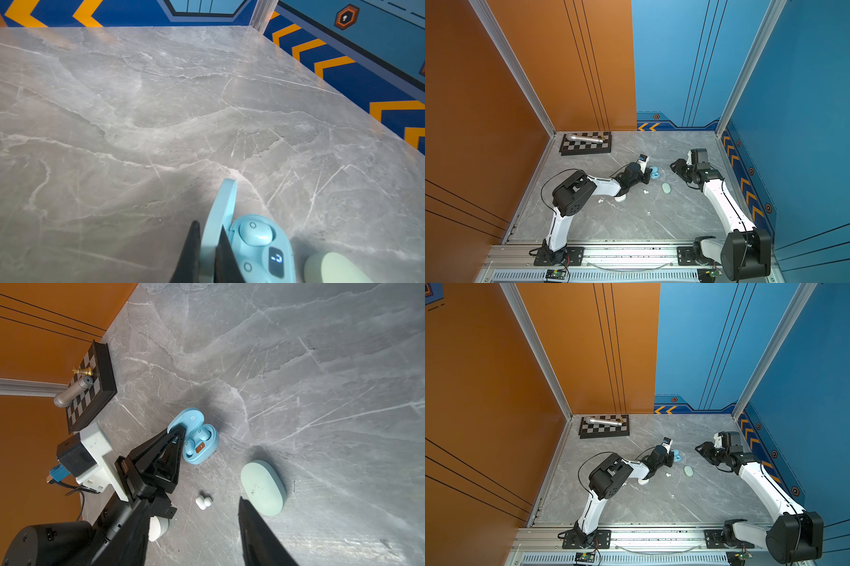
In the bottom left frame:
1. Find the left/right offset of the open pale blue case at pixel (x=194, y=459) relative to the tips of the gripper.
0.002 m left.
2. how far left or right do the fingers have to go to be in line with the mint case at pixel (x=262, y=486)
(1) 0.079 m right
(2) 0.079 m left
1
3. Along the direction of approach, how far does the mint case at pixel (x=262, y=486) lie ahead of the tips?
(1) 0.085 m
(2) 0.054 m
1
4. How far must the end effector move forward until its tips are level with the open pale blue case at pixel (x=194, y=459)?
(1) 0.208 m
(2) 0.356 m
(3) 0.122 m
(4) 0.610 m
3
